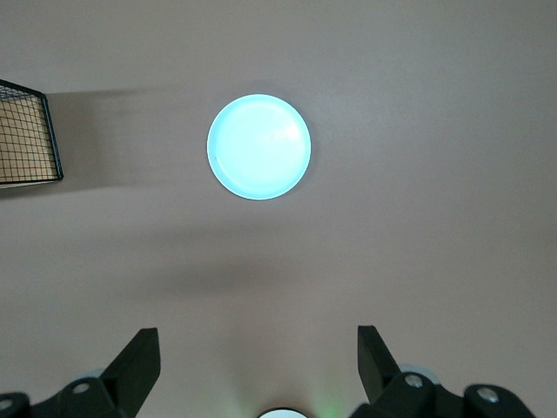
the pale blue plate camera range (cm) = 61.2
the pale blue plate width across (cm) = 18.7
